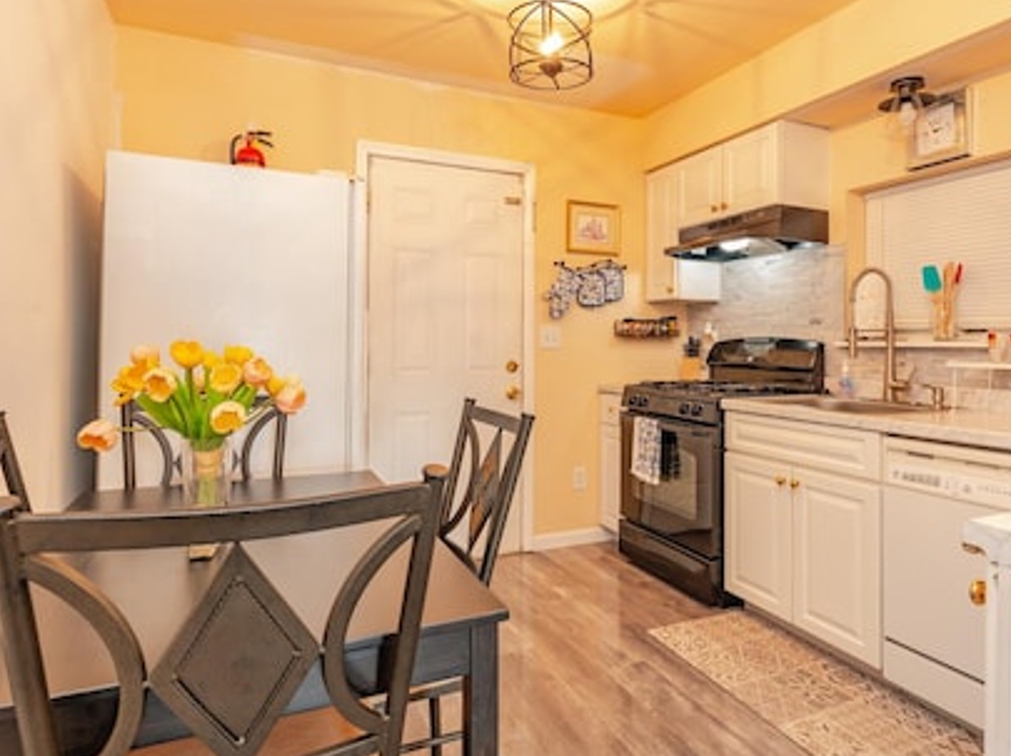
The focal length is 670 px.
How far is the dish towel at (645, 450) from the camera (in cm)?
326.2
